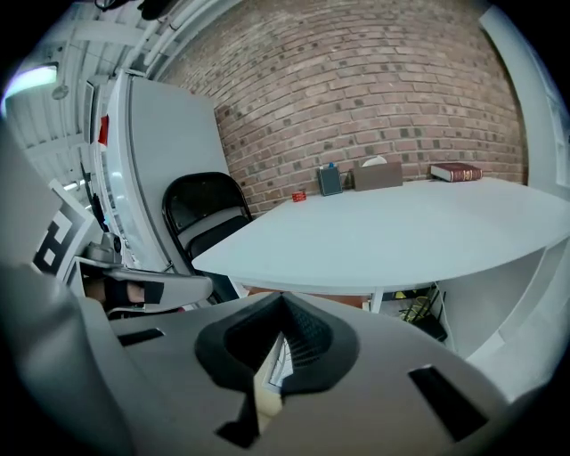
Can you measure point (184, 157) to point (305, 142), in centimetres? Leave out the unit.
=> 56.4
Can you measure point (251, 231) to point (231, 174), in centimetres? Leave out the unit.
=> 62.8
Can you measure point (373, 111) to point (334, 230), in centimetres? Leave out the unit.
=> 63.6
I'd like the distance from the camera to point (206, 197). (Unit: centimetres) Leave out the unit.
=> 51.4
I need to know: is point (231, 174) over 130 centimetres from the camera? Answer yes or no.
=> No.
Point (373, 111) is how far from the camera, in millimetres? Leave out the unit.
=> 437
